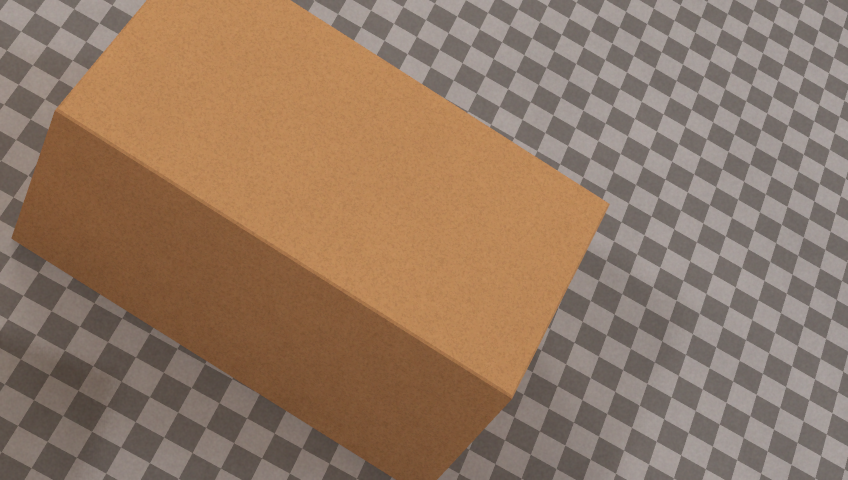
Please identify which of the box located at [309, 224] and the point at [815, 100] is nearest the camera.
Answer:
The box located at [309, 224] is closer to the camera.
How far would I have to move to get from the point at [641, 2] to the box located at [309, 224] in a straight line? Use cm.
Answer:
About 31.4 cm, straight-line.
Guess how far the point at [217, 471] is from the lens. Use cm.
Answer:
I'd estimate 65.7 cm.
